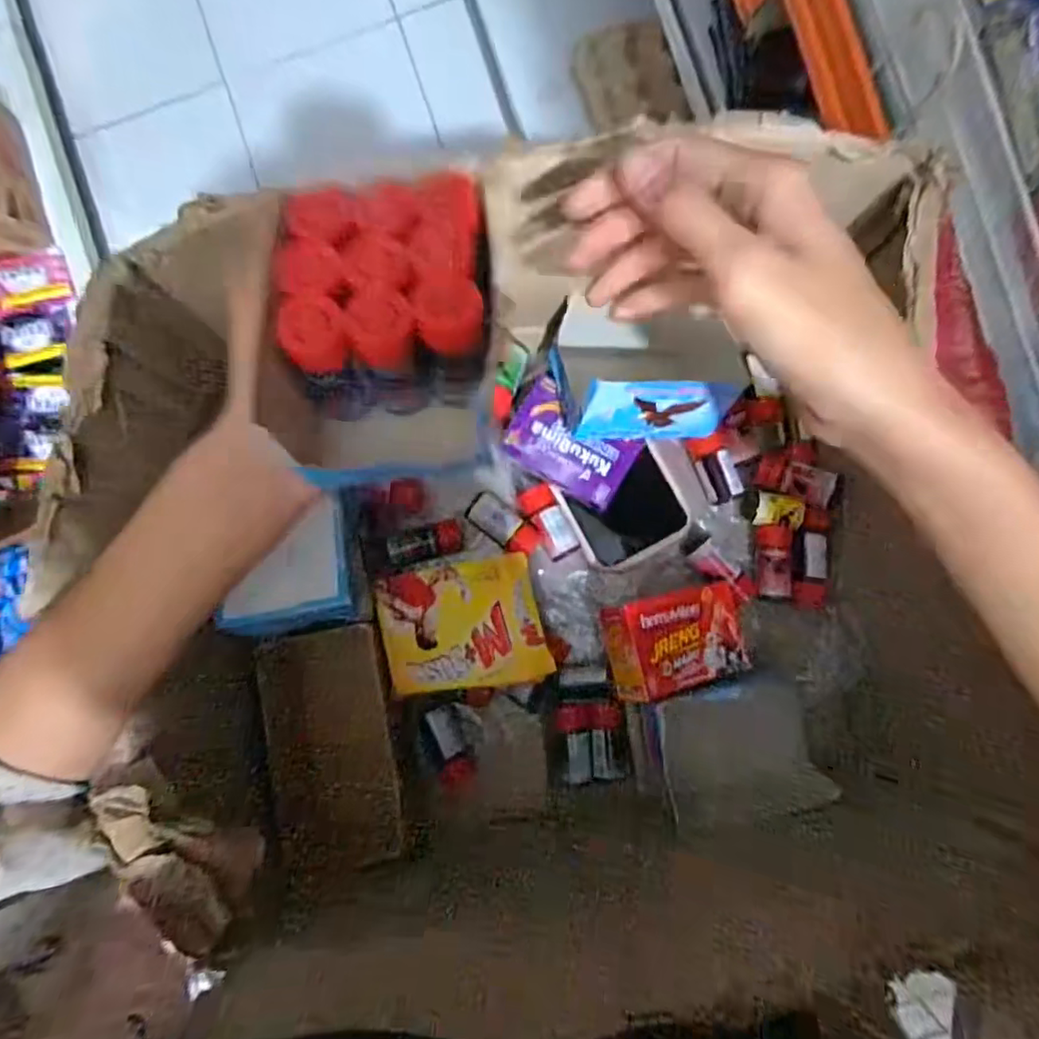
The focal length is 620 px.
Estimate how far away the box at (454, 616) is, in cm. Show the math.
Endpoints: (381, 641), (539, 612)
Actual size ≈ 9.8 cm
Size in pixels = √((539 - 381)² + (641 - 612)²) = 161 px
Depth = focal length · actual size / size in pixels = 620 · 9.8 / 161 = 37.7 cm
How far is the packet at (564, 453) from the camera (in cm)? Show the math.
Endpoints: (514, 407), (621, 484)
Actual size ≈ 9.0 cm
Size in pixels = √((621 - 514)² + (484 - 407)²) = 132 px
Depth = focal length · actual size / size in pixels = 620 · 9.0 / 132 = 42.3 cm
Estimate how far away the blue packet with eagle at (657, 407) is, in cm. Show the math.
Endpoints: (579, 414), (722, 415)
Actual size ≈ 9.2 cm
Size in pixels = √((722 - 579)² + (415 - 414)²) = 143 px
Depth = focal length · actual size / size in pixels = 620 · 9.2 / 143 = 39.9 cm
